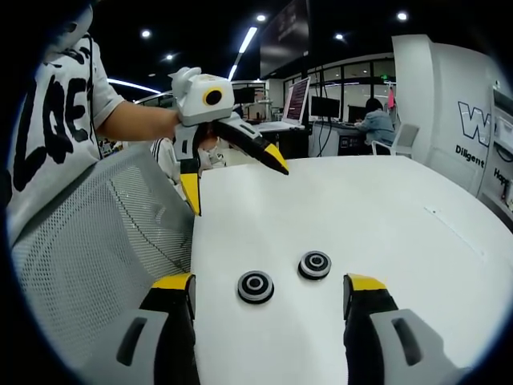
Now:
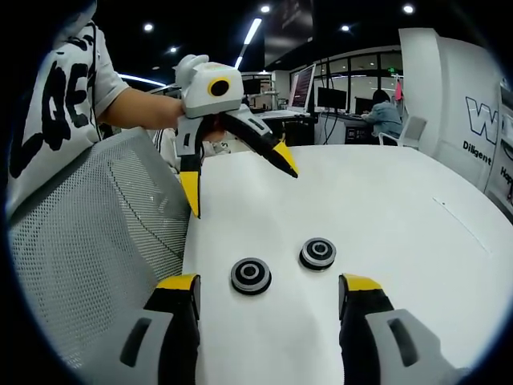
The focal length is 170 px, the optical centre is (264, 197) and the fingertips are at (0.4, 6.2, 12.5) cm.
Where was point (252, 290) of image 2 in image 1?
[257, 299]
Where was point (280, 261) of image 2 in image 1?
[280, 273]
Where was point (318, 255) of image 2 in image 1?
[315, 267]
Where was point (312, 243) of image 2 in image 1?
[309, 256]
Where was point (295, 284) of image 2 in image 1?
[295, 293]
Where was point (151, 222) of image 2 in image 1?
[152, 233]
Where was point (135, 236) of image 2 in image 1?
[137, 247]
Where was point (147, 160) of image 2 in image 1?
[147, 173]
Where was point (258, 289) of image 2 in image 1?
[262, 299]
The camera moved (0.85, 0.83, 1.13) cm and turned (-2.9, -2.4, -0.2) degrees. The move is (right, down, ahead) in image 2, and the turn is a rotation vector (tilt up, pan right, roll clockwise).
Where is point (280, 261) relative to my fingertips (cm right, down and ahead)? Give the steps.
In image 1: (280, 273)
Lens distortion: small
Corrected for the turn = (280, 273) rotated by (2.9, 2.4, 0.2) degrees = (287, 263)
Shift in x = 287 - 280 = 7 px, too small to triangulate
Estimated depth ≈ 20.0 cm
Right of the camera ≈ 1.9 cm
Down from the camera ≈ 7.9 cm
Offset = (right, down, depth) - fingertips = (1.9, 7.9, 20.0) - (0.4, 6.2, 12.5) = (1.5, 1.7, 7.5) cm
If I closed now, would that point be between the fingertips? no
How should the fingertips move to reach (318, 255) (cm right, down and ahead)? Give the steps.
In image 1: (315, 267)
Lens distortion: small
Corrected for the turn = (315, 267) rotated by (2.9, 2.4, 0.2) degrees = (322, 258)
Shift in x = 322 - 318 = 4 px, too small to triangulate
Estimated depth ≈ 18.2 cm
Right of the camera ≈ 6.2 cm
Down from the camera ≈ 6.7 cm
Offset = (right, down, depth) - fingertips = (6.2, 6.7, 18.2) - (0.4, 6.2, 12.5) = (5.8, 0.5, 5.7) cm
If I closed now, would that point be between the fingertips? no
